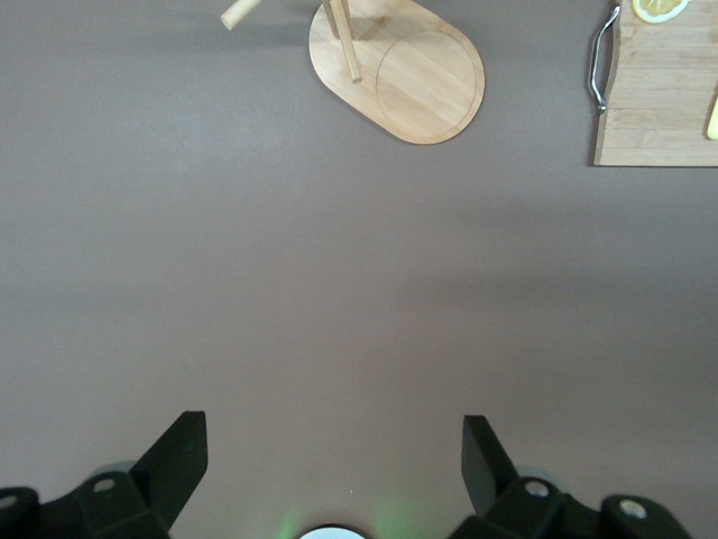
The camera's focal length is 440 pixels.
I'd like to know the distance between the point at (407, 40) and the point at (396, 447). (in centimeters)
about 55.0 centimeters
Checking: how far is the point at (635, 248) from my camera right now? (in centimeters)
about 56.9 centimeters
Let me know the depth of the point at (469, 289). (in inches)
about 23.1 inches
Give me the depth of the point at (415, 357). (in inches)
about 24.1 inches
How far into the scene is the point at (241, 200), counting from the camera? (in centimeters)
about 56.3 centimeters
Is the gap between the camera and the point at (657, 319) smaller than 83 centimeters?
yes
